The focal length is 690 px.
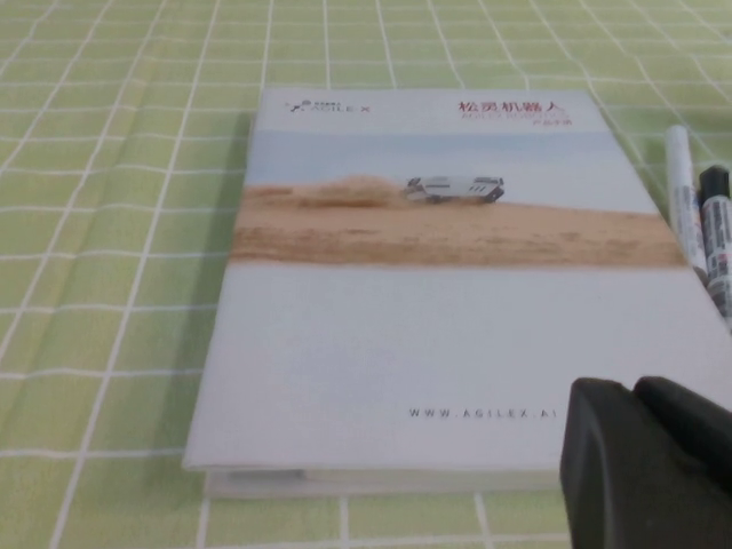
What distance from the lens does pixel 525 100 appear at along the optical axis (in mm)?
446

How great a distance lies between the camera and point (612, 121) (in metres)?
0.474

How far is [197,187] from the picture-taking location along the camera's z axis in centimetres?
40.6

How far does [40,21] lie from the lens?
60.9 centimetres

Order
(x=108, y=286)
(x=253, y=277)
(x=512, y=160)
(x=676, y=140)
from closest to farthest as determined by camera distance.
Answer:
1. (x=253, y=277)
2. (x=108, y=286)
3. (x=512, y=160)
4. (x=676, y=140)

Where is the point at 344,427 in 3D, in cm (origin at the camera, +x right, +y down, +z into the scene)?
(-0.5, 5.1, 25.0)

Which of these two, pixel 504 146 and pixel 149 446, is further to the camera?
pixel 504 146

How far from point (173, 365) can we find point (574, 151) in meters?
0.251

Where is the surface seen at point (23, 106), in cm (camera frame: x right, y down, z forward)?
(-23.2, -12.3, 48.3)

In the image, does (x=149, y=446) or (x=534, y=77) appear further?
(x=534, y=77)

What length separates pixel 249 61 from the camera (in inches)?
21.49

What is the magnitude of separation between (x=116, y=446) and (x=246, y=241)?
11.0cm

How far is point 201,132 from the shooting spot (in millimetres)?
458

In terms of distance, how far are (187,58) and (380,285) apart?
1.092ft

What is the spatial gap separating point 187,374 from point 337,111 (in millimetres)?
212

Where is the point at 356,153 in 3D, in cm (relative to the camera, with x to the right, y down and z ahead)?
(-0.1, -7.5, 39.5)

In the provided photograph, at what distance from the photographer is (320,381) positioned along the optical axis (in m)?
0.265

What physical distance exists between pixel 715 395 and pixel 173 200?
0.288m

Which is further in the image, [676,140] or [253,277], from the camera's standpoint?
[676,140]

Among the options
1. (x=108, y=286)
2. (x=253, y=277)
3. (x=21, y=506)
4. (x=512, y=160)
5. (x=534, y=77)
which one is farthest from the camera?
(x=534, y=77)

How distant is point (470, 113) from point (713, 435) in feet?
1.193

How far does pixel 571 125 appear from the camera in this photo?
42.1 cm

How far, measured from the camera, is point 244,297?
0.298 metres
